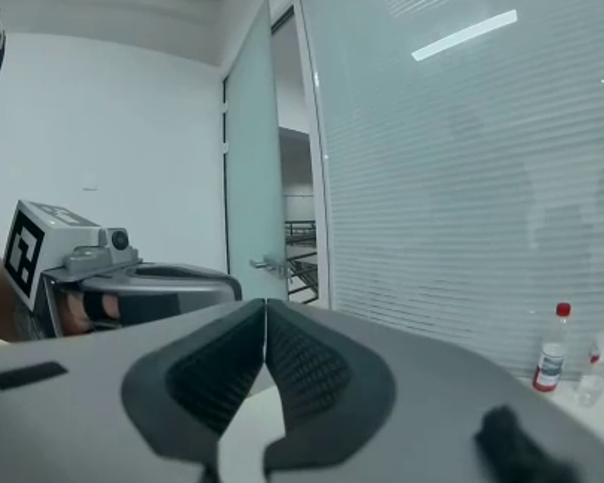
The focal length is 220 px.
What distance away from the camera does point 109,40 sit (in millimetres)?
901

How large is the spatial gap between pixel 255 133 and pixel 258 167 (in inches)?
7.29

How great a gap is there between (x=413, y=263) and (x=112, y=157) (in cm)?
179.7

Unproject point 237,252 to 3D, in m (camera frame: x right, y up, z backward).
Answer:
(-0.412, -0.081, -1.442)

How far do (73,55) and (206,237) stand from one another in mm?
1814

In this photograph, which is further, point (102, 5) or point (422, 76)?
point (102, 5)

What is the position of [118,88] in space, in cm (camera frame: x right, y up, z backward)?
(-132.5, 106.5, -104.7)

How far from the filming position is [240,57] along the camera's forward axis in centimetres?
108.7

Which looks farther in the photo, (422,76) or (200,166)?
(200,166)

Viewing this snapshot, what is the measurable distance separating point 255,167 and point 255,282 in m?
0.592

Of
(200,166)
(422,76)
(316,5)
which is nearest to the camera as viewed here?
(422,76)

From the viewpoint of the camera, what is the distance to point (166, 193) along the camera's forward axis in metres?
1.405

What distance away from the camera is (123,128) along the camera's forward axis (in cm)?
113.5

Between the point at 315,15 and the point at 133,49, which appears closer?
the point at 315,15

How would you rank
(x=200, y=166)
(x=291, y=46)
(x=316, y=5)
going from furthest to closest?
1. (x=200, y=166)
2. (x=291, y=46)
3. (x=316, y=5)

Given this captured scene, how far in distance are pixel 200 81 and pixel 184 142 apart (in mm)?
582

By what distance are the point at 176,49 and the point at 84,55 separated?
2.560 feet

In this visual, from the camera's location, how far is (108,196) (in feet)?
3.781

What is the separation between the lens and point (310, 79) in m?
0.855

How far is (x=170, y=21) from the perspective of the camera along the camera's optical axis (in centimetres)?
116.3

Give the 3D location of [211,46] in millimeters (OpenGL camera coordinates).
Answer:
(-781, 1741, -1434)

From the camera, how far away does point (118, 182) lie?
46.58 inches

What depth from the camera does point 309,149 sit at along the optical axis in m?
0.991
